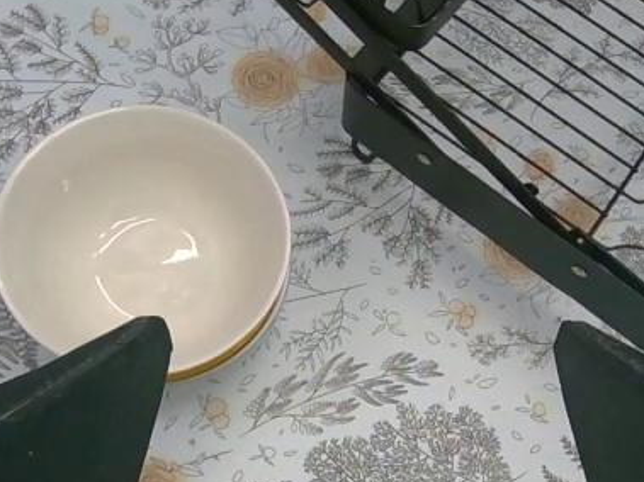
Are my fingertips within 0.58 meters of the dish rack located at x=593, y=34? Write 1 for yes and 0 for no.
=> 1
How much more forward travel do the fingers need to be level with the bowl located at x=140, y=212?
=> 0.13 meters
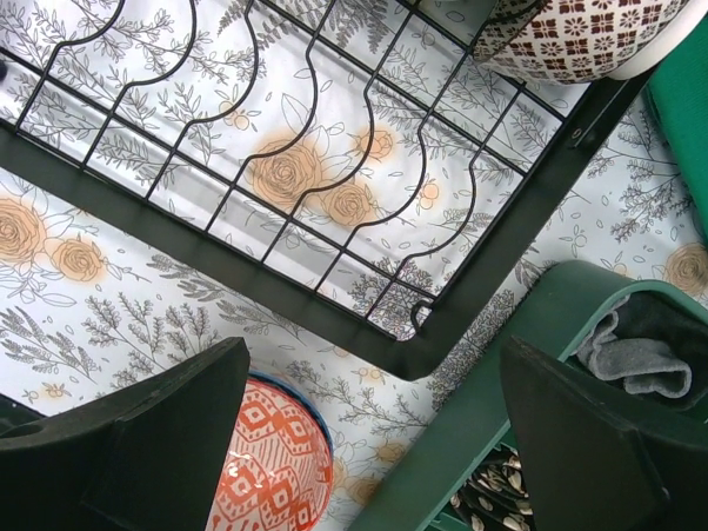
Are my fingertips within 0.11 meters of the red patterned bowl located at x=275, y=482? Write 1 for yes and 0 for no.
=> 0
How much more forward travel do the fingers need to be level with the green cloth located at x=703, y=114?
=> 0.15 meters
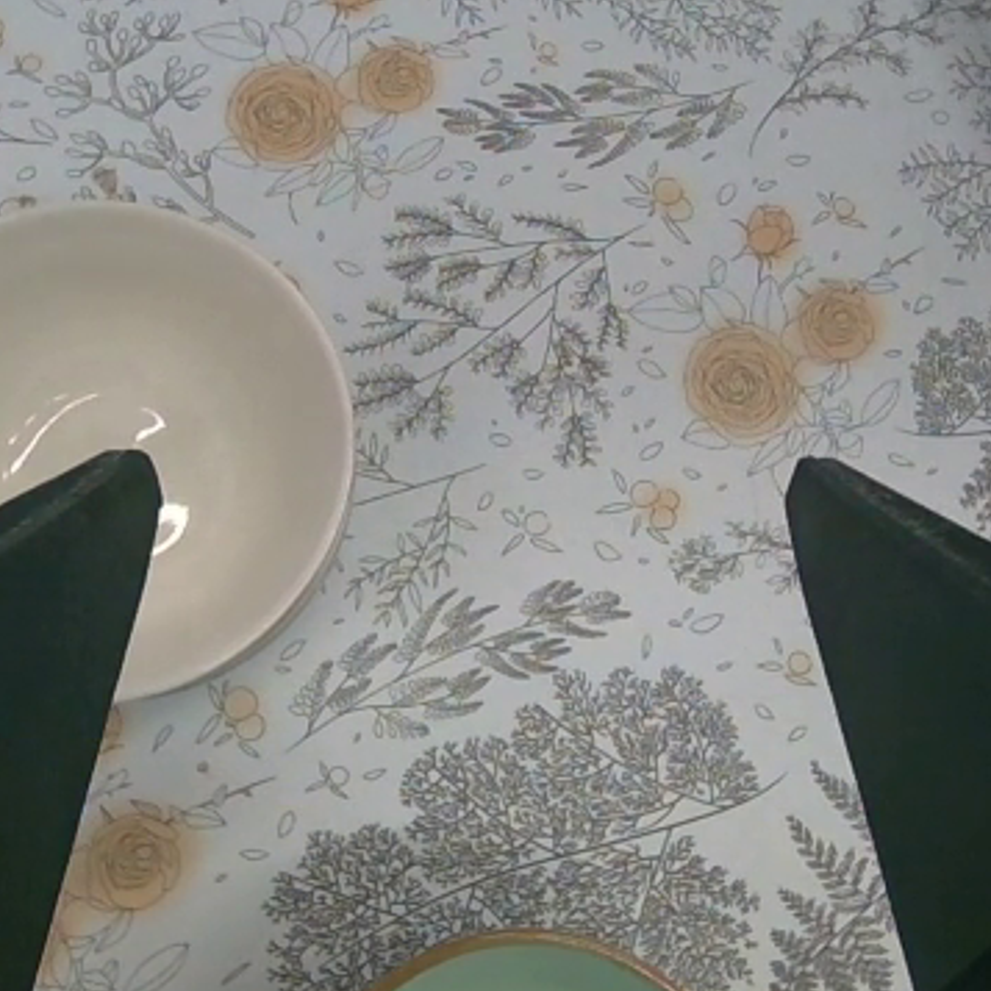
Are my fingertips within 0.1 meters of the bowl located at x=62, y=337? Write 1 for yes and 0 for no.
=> 0
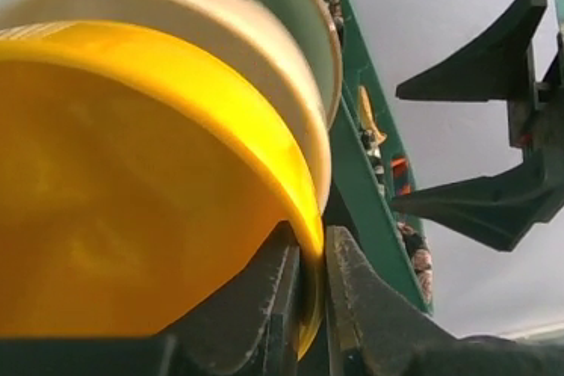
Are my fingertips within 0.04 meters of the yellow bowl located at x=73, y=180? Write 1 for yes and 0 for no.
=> 0
